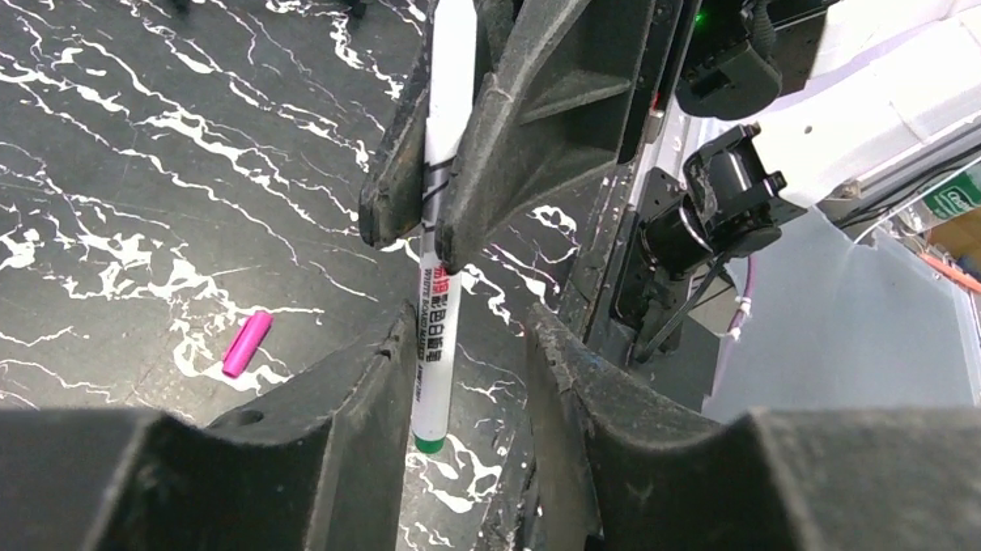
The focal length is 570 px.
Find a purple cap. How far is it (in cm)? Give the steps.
Position in the image: (246, 344)
Opposite edges: (226, 376), (265, 311)
Apparent span = sqrt((265 - 226)^2 + (376 - 311)^2) = 76 px
Actual span ≈ 4.4 cm
Distance from the camera = focal length * actual span / apparent span = 570 * 4.4 / 76 = 33.0 cm
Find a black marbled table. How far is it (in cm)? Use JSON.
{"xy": [92, 185], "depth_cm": 34.9}
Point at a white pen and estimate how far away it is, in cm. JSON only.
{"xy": [446, 93], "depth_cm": 11.3}
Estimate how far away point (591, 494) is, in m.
0.062
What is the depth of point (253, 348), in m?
0.338
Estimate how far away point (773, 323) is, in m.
0.572
